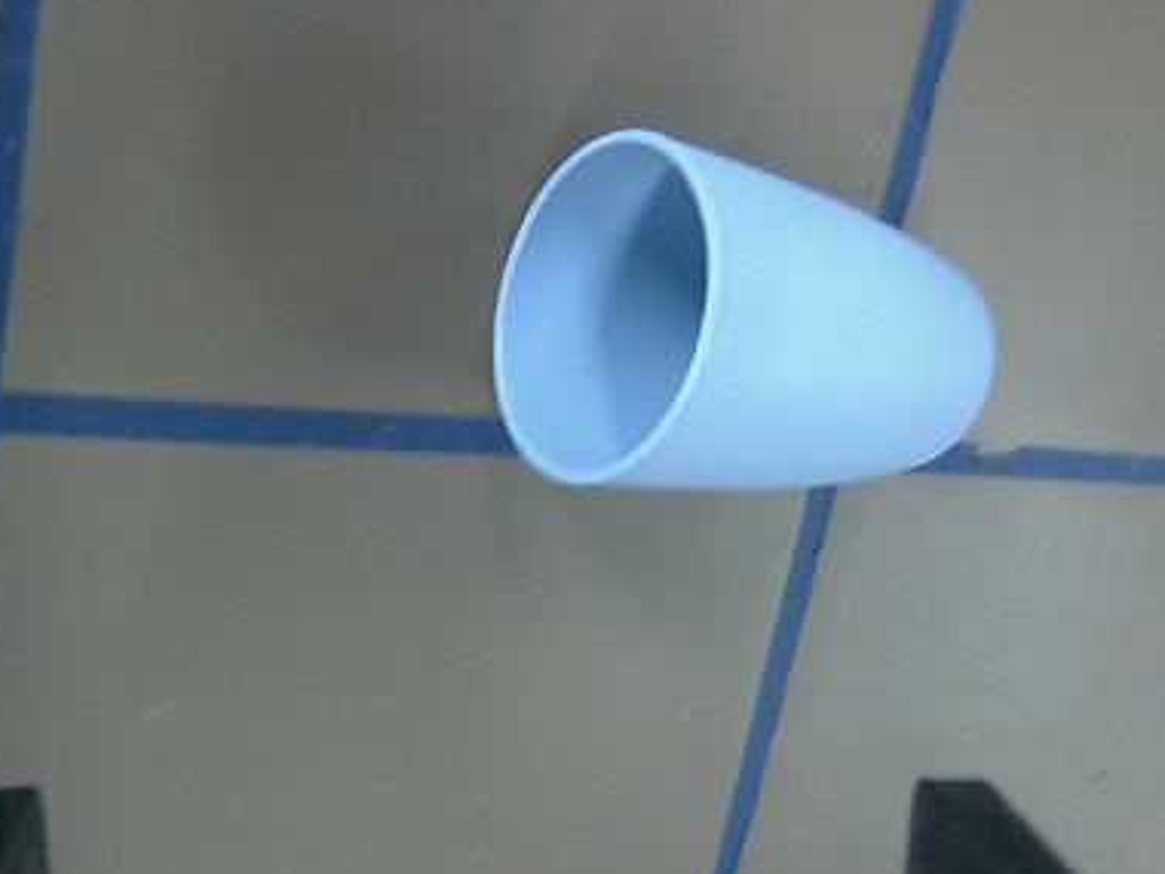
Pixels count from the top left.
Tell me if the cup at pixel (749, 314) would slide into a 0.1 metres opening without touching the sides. yes
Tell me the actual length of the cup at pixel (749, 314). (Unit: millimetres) 119 millimetres
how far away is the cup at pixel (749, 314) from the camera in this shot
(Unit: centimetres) 29.0 centimetres
